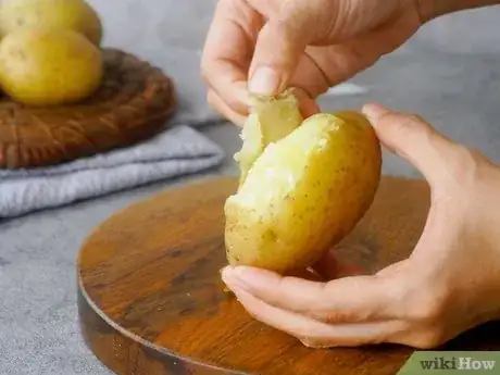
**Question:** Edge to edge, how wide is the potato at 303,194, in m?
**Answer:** 0.054 m.

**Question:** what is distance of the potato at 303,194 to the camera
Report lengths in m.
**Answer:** 0.692 m.

